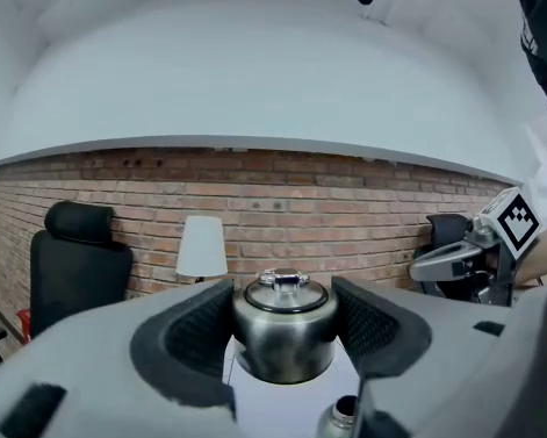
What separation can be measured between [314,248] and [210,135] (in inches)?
23.30

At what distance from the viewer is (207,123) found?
1.903 feet

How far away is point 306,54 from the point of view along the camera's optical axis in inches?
25.43

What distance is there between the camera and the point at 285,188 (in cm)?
71.5

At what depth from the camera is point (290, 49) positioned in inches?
25.42

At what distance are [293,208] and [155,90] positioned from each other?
83.8cm

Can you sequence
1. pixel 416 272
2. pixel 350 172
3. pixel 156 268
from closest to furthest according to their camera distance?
1. pixel 416 272
2. pixel 156 268
3. pixel 350 172

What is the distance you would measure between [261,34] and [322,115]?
667 millimetres

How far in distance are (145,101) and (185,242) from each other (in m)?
0.663

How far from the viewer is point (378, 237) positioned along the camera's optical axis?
0.713 metres

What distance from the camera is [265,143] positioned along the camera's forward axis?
2.086 feet

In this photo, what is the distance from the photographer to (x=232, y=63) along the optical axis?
618 mm

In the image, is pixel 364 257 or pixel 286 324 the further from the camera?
pixel 364 257

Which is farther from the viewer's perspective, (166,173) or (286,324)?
(166,173)

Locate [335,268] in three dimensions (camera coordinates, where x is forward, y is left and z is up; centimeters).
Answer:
(68.9, -24.9, -21.0)

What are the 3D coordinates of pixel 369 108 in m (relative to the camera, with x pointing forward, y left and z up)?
(0.626, -0.439, 0.493)

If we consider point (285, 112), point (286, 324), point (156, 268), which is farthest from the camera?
point (156, 268)

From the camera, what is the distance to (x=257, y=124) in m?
0.589

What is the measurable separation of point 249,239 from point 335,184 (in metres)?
0.438

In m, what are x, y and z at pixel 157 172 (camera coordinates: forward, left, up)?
(0.691, 0.526, 0.194)

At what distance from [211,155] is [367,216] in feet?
2.446

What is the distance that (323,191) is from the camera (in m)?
0.723

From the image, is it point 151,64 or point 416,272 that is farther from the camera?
point 151,64
